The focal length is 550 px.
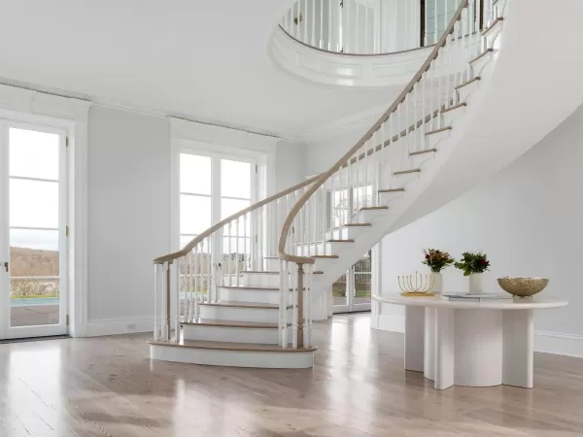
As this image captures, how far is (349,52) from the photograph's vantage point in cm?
684

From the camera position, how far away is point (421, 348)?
4.58 meters

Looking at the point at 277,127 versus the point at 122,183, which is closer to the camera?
the point at 122,183

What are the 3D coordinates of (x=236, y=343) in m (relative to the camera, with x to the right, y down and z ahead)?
(-0.50, 1.14, 5.00)

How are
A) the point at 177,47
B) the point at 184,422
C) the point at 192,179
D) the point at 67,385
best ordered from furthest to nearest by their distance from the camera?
the point at 192,179, the point at 177,47, the point at 67,385, the point at 184,422

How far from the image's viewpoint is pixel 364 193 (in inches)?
223

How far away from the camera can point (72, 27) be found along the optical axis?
15.6ft

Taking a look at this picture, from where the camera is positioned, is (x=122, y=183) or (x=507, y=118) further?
(x=122, y=183)

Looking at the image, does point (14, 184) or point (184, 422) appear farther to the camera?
point (14, 184)

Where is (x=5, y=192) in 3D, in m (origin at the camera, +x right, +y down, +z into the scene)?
(-3.25, -0.29, 6.15)

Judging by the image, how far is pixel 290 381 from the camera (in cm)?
422

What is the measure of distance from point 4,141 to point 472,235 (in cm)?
544

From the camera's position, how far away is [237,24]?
4.78 metres

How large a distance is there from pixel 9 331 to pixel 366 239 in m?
4.14

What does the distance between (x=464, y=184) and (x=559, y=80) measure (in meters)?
1.45

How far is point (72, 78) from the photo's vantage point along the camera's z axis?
605 cm

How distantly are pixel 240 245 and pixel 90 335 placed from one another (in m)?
2.50

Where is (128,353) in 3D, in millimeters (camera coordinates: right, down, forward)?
(-1600, 1333, 5350)

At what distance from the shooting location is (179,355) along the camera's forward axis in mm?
4921

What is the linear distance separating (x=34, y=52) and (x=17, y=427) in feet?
12.3

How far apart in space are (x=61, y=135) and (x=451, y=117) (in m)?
4.56

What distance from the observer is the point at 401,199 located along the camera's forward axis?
530 cm

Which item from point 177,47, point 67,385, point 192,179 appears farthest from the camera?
point 192,179
